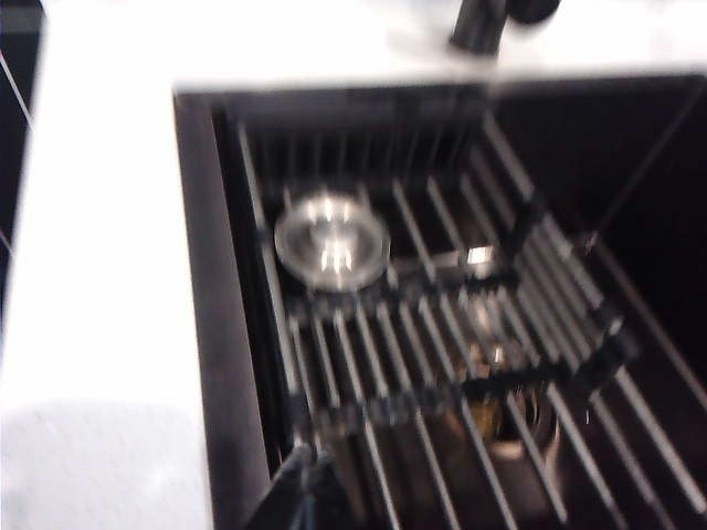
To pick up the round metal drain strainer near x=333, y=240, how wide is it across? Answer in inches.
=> About 3.5 in, judging by the image.
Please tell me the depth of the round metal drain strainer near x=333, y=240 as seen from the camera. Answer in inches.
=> 14.4 in.
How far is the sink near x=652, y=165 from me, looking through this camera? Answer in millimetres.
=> That's 530 mm.
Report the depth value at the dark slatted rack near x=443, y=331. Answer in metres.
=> That's 0.359 m.
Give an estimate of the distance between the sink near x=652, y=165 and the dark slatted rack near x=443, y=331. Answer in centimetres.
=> Roughly 33.7 cm in a straight line.
